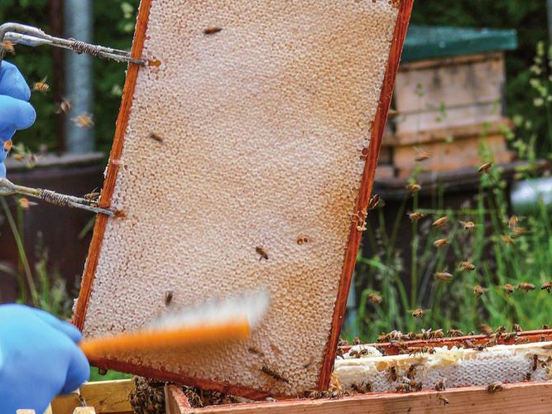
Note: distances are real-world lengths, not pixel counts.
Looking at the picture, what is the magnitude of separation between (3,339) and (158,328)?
26 cm

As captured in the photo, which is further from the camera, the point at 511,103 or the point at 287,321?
the point at 511,103

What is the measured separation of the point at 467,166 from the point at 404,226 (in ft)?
1.25

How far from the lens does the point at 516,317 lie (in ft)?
12.1

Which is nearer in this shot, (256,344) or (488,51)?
(256,344)

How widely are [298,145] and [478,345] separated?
0.59 m

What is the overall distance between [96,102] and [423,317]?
3.23 metres

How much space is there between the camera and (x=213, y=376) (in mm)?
1661

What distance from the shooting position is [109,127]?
598 cm

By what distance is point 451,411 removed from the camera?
1.54 metres

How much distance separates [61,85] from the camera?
177 inches

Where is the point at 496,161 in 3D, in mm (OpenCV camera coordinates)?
(969, -202, 4083)

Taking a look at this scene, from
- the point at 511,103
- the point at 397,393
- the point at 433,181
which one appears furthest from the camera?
the point at 511,103

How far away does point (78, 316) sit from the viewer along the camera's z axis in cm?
163

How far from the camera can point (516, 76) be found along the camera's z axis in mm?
6579

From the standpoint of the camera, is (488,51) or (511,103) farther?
(511,103)

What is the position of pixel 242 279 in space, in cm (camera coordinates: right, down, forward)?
(-6, 13, 163)

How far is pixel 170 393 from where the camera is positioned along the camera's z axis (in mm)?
1655

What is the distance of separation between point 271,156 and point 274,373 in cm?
39

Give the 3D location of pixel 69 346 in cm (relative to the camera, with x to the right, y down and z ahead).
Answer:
(-35, 24, 156)

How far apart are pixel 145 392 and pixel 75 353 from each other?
10.6 inches

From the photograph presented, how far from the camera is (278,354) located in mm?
1655

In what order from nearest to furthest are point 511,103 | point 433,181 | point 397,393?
1. point 397,393
2. point 433,181
3. point 511,103
